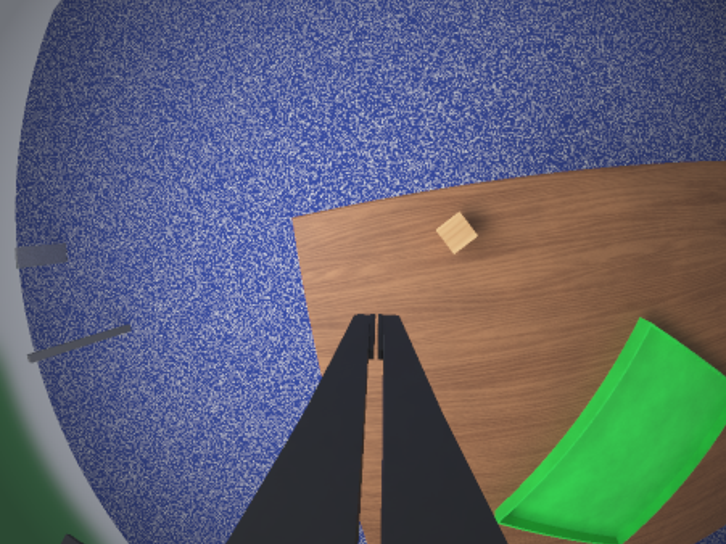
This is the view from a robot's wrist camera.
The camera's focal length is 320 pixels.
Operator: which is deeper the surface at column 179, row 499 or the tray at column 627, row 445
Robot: the surface at column 179, row 499
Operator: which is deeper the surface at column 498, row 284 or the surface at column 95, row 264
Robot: the surface at column 95, row 264
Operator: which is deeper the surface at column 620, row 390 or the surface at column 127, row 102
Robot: the surface at column 127, row 102
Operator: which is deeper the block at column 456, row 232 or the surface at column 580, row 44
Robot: the surface at column 580, row 44
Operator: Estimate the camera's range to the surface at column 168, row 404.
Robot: 1.410 meters
